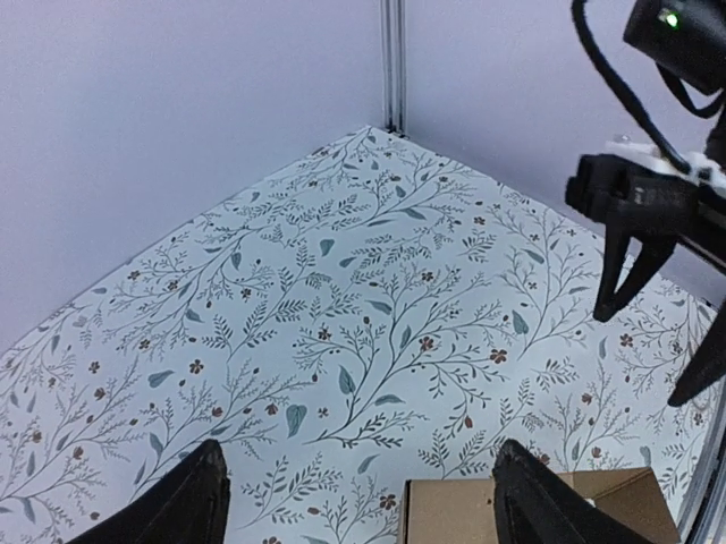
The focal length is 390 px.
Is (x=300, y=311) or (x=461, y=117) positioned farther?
(x=461, y=117)

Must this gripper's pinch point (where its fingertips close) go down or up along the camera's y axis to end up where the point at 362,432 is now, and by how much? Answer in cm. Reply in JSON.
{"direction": "down", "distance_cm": 9.7}

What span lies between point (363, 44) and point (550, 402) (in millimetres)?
610

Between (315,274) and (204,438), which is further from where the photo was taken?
(315,274)

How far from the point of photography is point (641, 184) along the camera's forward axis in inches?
4.58

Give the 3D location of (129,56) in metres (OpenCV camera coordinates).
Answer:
(-0.272, -0.249, 0.356)

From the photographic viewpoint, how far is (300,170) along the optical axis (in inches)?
24.22

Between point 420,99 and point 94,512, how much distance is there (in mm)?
786

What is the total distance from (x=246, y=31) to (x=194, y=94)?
11.3cm

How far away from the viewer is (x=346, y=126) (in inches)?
26.75

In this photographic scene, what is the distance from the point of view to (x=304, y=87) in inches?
22.37

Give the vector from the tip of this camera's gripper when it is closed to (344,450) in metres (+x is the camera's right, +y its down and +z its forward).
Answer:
(-0.014, 0.110, 0.222)

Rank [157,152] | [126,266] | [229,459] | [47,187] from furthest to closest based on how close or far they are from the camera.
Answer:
[126,266], [157,152], [47,187], [229,459]

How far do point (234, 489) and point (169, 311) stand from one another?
0.23 meters

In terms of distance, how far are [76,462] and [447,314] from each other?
1.432 ft

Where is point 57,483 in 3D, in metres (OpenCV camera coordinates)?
(-0.318, 0.229, 0.276)

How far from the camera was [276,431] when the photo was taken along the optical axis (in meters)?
0.33

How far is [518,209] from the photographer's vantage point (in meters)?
0.52

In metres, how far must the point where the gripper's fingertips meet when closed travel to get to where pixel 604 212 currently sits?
0.12

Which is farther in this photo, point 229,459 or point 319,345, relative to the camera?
point 319,345

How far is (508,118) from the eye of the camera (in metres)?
0.56

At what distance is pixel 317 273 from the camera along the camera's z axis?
46.0 centimetres

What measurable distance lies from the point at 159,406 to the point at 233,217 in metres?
0.30

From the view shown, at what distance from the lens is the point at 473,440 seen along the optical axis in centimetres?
31.2

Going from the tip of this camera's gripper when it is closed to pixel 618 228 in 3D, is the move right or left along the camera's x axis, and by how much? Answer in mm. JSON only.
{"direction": "right", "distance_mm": 98}

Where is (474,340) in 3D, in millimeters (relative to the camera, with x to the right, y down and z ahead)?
(119, 77, 384)

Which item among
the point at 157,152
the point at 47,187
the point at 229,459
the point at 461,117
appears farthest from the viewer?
the point at 461,117
